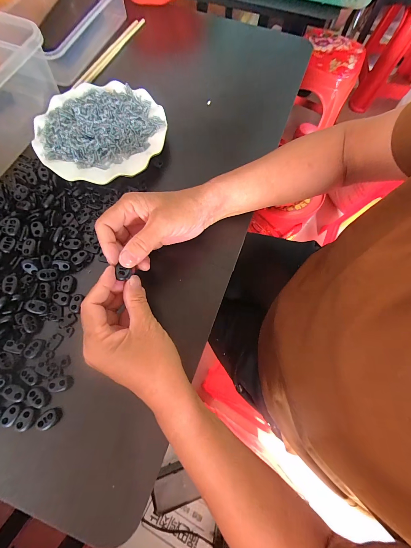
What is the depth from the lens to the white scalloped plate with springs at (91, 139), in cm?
36.1
